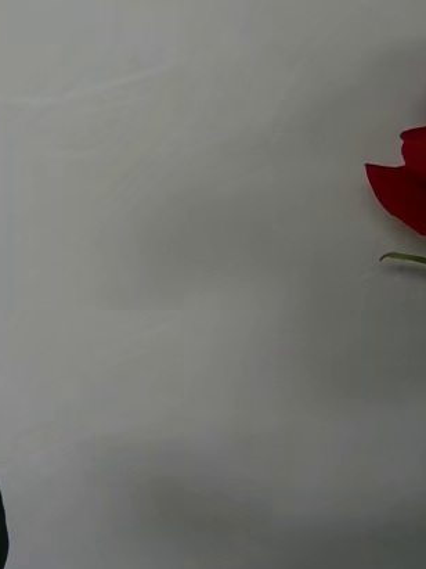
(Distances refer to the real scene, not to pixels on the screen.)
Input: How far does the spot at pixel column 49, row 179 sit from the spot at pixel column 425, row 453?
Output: About 5.1 in
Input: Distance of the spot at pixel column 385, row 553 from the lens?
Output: About 6.6 in
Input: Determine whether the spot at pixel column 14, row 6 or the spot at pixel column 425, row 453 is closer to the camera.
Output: The spot at pixel column 14, row 6
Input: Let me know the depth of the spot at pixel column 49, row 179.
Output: About 5.7 in
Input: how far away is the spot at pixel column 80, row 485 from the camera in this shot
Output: About 6.6 in
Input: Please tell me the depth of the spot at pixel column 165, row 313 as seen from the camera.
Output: About 6.0 in
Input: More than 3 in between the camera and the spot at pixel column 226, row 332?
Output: Yep
